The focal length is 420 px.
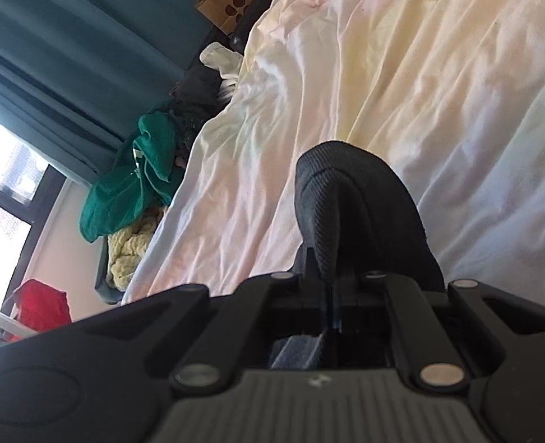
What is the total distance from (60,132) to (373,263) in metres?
1.68

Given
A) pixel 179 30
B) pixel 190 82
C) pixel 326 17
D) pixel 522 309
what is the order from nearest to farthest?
pixel 522 309 < pixel 326 17 < pixel 190 82 < pixel 179 30

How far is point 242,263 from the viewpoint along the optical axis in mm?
429

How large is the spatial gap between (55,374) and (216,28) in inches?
72.23

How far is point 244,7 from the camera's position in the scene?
149.4 centimetres

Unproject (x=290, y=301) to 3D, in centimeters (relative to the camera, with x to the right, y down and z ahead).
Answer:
(0.4, 1.9, 9.8)

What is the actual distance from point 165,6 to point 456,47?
1.69 meters

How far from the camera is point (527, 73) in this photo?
0.22 meters

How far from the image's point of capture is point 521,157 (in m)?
0.21

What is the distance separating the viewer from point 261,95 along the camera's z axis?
1.928 feet

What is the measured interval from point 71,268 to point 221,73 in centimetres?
109.2

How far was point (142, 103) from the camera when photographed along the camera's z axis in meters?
1.64

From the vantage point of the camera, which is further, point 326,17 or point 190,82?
point 190,82

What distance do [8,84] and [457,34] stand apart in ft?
5.58

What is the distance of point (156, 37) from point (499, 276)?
176.5cm

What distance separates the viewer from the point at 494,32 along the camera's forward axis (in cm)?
25.0

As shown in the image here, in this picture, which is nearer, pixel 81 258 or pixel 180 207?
pixel 180 207

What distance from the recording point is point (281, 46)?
2.006ft

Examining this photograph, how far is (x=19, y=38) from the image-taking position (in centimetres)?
138.2

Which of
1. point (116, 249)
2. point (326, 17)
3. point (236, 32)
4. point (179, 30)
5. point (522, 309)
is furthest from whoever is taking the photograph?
point (179, 30)

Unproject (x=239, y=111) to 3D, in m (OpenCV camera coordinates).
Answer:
(-0.051, -0.161, 0.605)

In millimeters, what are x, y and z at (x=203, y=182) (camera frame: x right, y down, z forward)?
(-98, -53, 582)

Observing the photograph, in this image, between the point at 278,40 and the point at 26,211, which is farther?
the point at 26,211
